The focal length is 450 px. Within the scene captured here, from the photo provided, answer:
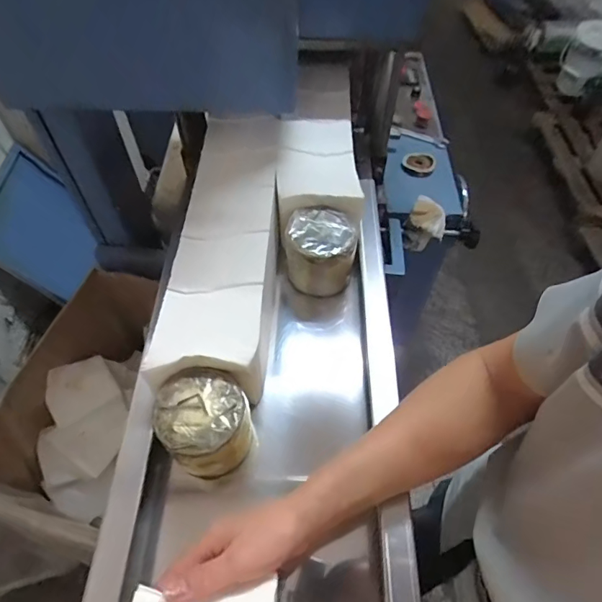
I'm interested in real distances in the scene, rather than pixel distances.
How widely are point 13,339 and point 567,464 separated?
154.7 centimetres

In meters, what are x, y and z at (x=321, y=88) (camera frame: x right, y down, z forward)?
(0.039, -0.401, 0.840)

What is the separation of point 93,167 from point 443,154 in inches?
30.73

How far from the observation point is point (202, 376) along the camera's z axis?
0.488m

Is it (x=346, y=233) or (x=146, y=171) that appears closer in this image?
(x=346, y=233)

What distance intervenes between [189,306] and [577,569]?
418mm

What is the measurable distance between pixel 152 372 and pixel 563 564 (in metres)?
0.388

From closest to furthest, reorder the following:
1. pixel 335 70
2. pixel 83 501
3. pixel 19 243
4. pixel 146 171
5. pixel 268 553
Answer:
pixel 268 553
pixel 335 70
pixel 83 501
pixel 19 243
pixel 146 171

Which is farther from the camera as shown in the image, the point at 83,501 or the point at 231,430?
the point at 83,501

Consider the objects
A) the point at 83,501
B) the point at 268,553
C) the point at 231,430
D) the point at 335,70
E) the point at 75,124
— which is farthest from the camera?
the point at 83,501

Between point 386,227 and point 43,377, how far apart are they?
28.22 inches

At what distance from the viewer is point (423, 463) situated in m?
0.404

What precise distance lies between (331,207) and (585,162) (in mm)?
1968

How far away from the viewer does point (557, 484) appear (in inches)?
13.35

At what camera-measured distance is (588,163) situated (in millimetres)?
2010

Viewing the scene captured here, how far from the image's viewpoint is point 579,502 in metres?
0.315

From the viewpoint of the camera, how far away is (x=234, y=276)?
1.751ft

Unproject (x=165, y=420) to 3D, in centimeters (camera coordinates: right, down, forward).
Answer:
(-13.7, 12.1, 45.1)

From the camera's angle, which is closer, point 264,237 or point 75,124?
point 264,237

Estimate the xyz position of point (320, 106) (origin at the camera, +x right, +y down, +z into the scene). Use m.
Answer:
(0.036, -0.353, 0.808)

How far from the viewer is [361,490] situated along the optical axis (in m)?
0.391

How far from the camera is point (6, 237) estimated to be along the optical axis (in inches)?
53.53

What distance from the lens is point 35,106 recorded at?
63.3cm
